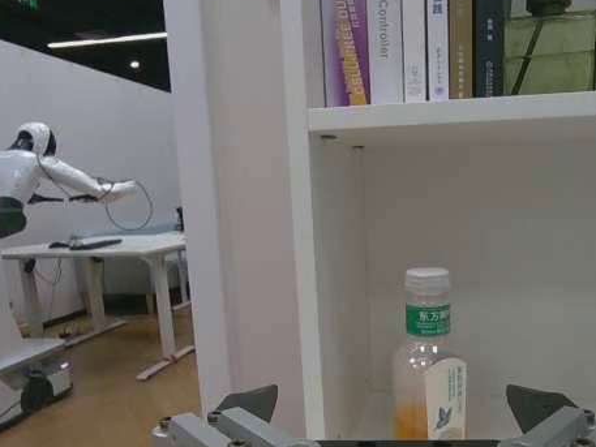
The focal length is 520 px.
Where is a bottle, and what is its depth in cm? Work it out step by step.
Pixel: (431, 375)
Edge pixels: (395, 353), (453, 353)
Size in pixels = 453 − 395 = 58 px
Real size ≈ 5.2 cm
Depth = focal length × real size ÷ size in pixels = 520 × 5.2 ÷ 58 = 46.6 cm
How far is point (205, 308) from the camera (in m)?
0.736
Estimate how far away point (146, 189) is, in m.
4.858
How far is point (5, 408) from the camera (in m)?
2.258
